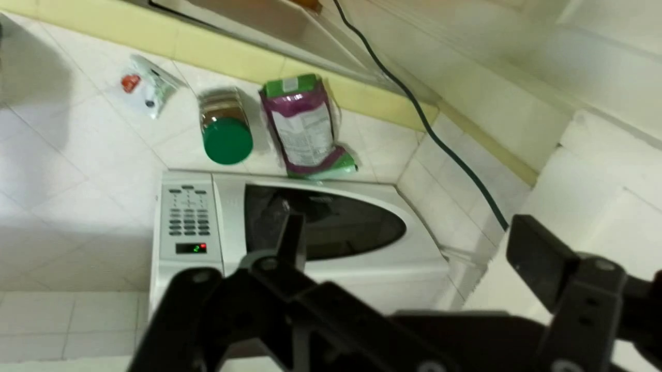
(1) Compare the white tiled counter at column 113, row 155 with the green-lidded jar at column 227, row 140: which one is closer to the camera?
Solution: the green-lidded jar
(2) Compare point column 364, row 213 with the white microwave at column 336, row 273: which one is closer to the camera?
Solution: the white microwave at column 336, row 273
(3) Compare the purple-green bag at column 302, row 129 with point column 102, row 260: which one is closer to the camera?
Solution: the purple-green bag at column 302, row 129
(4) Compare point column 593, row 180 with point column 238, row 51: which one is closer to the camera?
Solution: point column 593, row 180
